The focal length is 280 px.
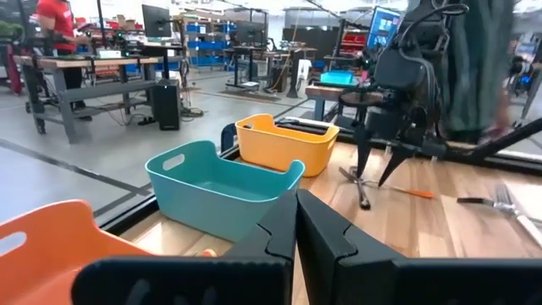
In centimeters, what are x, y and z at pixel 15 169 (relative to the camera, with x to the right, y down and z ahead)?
(-223.2, 12.1, 235.7)

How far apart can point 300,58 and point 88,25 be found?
3328 millimetres

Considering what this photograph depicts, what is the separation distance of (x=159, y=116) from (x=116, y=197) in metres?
1.767

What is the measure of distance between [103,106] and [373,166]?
3843 mm

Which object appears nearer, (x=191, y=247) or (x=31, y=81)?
(x=191, y=247)

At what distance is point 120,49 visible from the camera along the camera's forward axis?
3.569 meters

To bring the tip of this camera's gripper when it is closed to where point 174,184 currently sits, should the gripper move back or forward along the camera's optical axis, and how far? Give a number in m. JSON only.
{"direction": "forward", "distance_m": 0.225}

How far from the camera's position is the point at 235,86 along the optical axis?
5752 millimetres

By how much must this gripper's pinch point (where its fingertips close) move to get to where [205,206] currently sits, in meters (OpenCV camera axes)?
(-0.091, 0.042, 0.219)

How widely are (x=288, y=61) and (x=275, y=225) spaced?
5.551m

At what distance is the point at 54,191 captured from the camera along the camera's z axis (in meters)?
2.057

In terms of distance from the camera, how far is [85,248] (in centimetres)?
28.5

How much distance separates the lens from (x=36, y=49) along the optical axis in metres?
2.844

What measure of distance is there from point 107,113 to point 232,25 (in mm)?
2928

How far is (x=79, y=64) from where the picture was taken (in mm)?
2781

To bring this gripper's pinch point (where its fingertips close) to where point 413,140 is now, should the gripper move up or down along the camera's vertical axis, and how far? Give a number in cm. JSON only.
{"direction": "up", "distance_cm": 4.2}

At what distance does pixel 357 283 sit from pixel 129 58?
12.891 feet

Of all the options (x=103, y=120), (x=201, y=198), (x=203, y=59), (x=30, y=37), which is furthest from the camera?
(x=203, y=59)

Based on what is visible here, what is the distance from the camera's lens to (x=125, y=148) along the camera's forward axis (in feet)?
9.537

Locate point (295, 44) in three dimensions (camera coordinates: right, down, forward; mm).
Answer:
(414, -2050, 5074)

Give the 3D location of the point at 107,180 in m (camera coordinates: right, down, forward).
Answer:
(-1.359, 0.212, 2.246)

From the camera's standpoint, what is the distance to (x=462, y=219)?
16.76 inches

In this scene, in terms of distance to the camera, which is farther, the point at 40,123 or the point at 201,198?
the point at 40,123

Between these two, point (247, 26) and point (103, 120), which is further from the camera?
point (247, 26)

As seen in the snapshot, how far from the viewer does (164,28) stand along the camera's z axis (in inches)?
168.20

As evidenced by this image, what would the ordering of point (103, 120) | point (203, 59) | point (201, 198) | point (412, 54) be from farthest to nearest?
point (203, 59) → point (103, 120) → point (412, 54) → point (201, 198)

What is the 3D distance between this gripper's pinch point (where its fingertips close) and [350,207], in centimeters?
35.9
